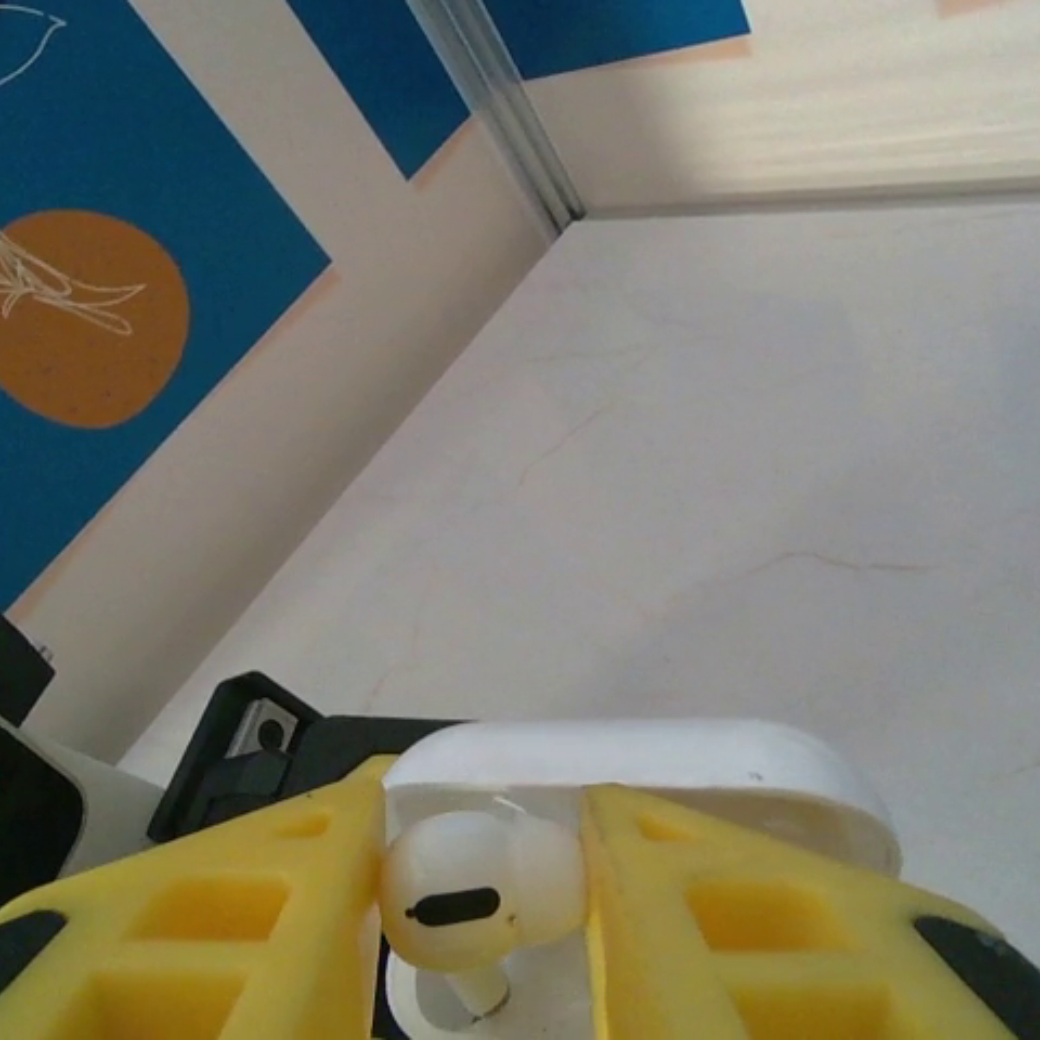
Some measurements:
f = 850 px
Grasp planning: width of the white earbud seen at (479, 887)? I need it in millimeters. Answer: Just about 19 mm.
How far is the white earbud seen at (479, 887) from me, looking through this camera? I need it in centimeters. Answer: Maybe 8.0 cm.
